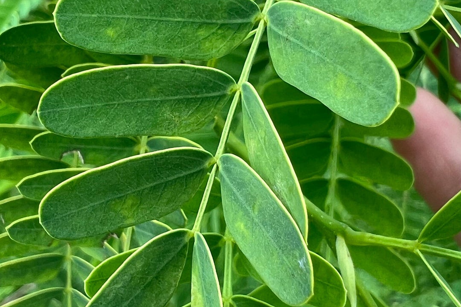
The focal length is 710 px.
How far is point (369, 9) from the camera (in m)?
0.111
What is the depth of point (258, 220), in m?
0.113
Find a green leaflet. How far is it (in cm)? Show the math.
Location: (155, 17)
Edges: (54, 12), (253, 22)
Size in pixels = √((253 − 54)² + (22 − 12)²) = 199 px
Actual size ≈ 3.4 cm
Distance = focal length × actual size ÷ size in pixels = 710 × 3.4 ÷ 199 = 12.1 cm
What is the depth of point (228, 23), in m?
0.129
